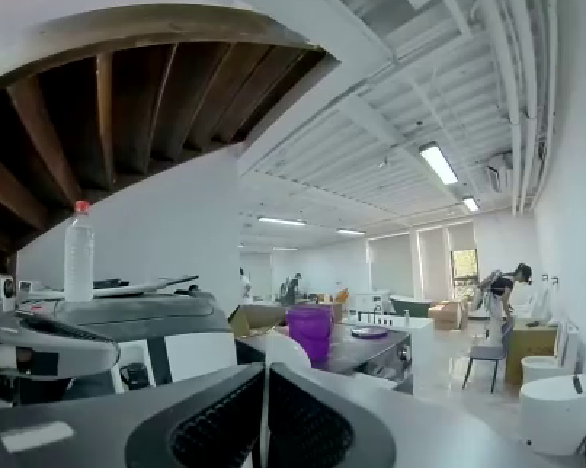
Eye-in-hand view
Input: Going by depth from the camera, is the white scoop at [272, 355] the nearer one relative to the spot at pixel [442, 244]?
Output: yep
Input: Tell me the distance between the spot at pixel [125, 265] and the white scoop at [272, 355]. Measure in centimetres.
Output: 165.0 centimetres
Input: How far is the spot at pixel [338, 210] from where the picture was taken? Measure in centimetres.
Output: 454.2 centimetres
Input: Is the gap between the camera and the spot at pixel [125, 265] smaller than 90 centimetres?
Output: nope
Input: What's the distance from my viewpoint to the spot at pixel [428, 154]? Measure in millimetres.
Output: 2011 millimetres
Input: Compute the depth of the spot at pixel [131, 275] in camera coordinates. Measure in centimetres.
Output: 129.9 centimetres
